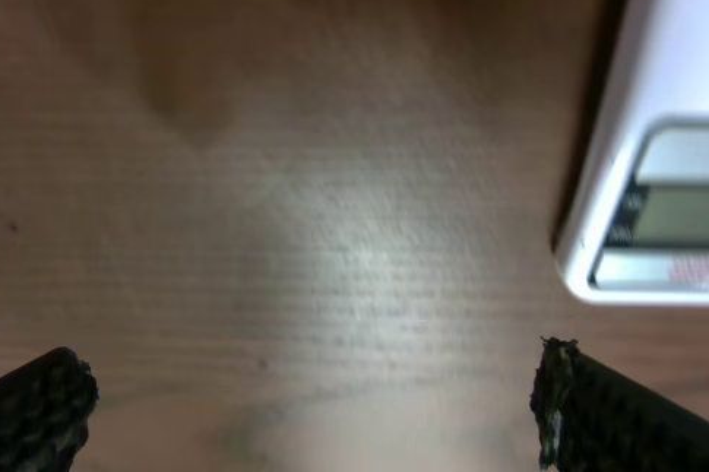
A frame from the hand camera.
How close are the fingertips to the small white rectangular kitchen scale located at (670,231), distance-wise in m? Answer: 0.112
